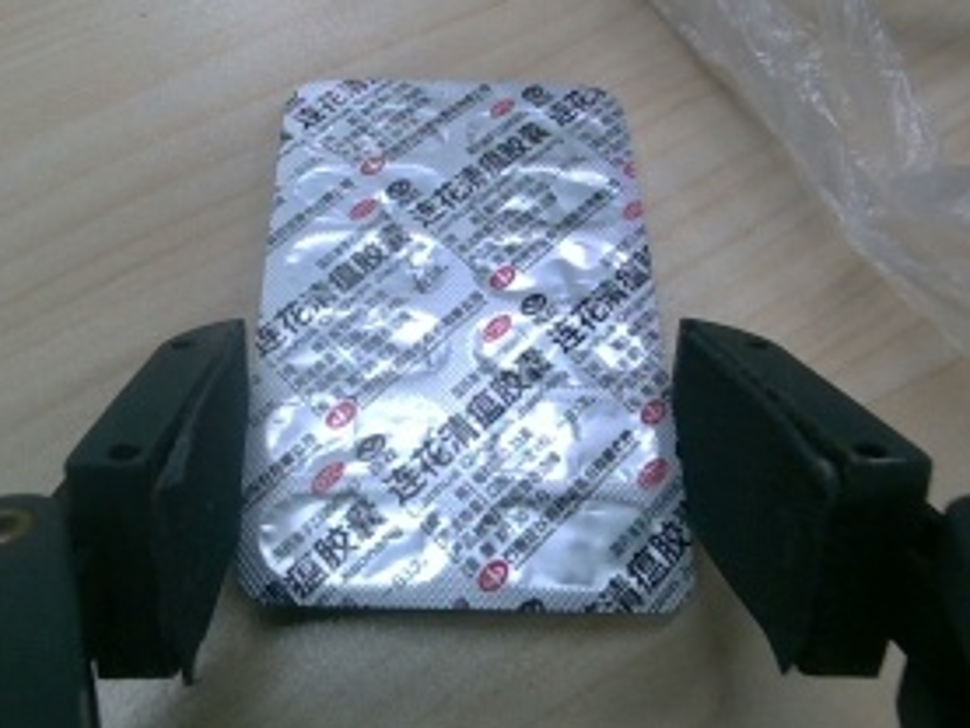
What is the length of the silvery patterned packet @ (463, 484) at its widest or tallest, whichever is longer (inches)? About 3.1 inches
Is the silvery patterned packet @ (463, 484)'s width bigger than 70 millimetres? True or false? False
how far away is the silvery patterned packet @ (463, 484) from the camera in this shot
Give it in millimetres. About 87 millimetres
